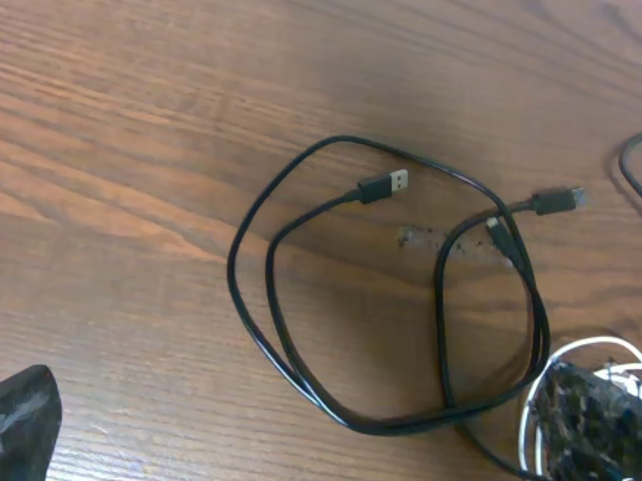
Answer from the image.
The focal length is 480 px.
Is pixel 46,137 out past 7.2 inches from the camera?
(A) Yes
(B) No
A
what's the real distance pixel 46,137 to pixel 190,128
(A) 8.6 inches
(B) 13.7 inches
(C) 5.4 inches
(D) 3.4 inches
D
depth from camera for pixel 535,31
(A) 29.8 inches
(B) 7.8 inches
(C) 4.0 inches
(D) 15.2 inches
D
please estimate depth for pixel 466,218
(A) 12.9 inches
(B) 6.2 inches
A
